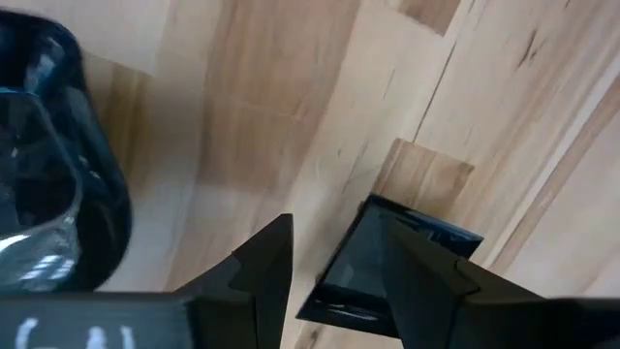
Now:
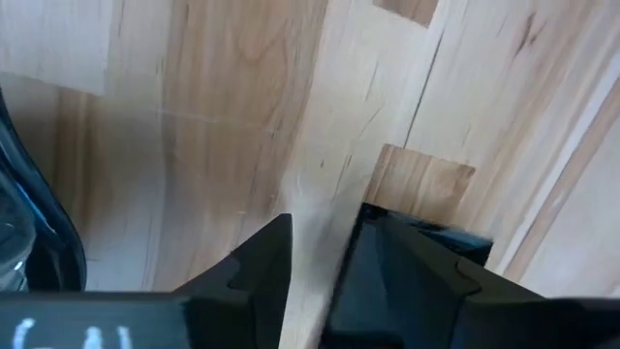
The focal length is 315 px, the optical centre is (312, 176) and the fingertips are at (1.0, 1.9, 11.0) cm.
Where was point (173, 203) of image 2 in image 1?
[204, 178]
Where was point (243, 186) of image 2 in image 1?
[268, 167]
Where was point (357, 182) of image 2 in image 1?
[369, 171]
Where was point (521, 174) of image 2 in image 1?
[515, 174]
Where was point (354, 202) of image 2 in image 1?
[363, 189]
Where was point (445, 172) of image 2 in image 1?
[447, 168]
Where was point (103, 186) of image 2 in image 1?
[144, 158]
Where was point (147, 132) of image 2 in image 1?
[189, 111]
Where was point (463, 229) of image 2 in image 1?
[458, 223]
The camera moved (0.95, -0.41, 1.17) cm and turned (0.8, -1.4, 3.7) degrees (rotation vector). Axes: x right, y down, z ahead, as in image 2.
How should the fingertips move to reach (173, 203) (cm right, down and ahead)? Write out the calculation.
In image 1: (204, 178)
Lens distortion: small
Corrected for the turn = (204, 178) rotated by (-0.8, 1.4, -3.7) degrees = (213, 189)
Disparity in x = 213 - 173 = 40 px
Pixels from centre = 213 - 312 = -99 px
Depth = (focal length * move right - pixels from centre * move ahead) / disparity = (315 * 0.95 - (-99) * 1.17) / 40 = (299.25 - (-115.83)) / 40 = 415.08 / 40 = 10.4 cm
Right of the camera = (x - centre x) * depth / focal length = (173 - 312) * 10.4 / 315 = -4.6 cm
Down from the camera = (y - centre y) * depth / focal length = (203 - 176) * 10.4 / 315 = 0.9 cm
Offset = (right, down, depth) - fingertips = (-4.6, 0.9, 10.4) - (1.0, 1.9, 11.0) = (-5.6, -1.0, -0.6) cm
Would closing now pinch that exact spot? no
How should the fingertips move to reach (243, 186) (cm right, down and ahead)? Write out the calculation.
In image 1: (268, 167)
Lens distortion: small
Corrected for the turn = (268, 167) rotated by (-0.8, 1.4, -3.7) degrees = (275, 174)
Disparity in x = 275 - 243 = 32 px
Pixels from centre = 275 - 312 = -37 px
Depth = (focal length * move right - pixels from centre * move ahead) / disparity = (315 * 0.95 - (-37) * 1.17) / 32 = (299.25 - (-43.29)) / 32 = 342.54 / 32 = 10.7 cm
Right of the camera = (x - centre x) * depth / focal length = (243 - 312) * 10.7 / 315 = -2.3 cm
Down from the camera = (y - centre y) * depth / focal length = (186 - 176) * 10.7 / 315 = 0.3 cm
Offset = (right, down, depth) - fingertips = (-2.3, 0.3, 10.7) - (1.0, 1.9, 11.0) = (-3.3, -1.6, -0.3) cm
Would closing now pinch that exact spot? maybe
